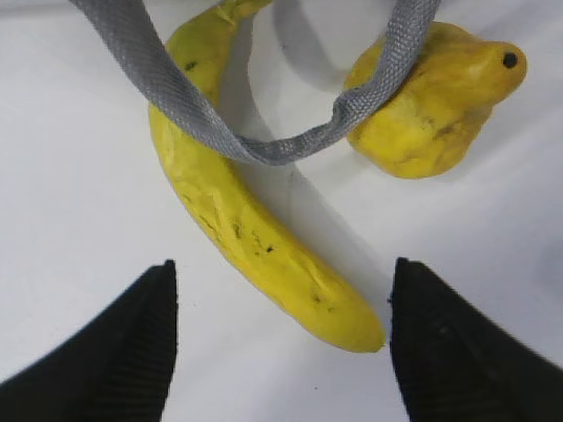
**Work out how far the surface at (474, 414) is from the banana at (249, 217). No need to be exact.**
168mm.

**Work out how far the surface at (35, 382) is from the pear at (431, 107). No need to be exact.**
186mm.

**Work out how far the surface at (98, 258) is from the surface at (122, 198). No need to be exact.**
35mm.

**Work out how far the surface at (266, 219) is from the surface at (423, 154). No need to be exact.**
77mm.

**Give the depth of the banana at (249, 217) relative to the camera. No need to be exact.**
237mm.

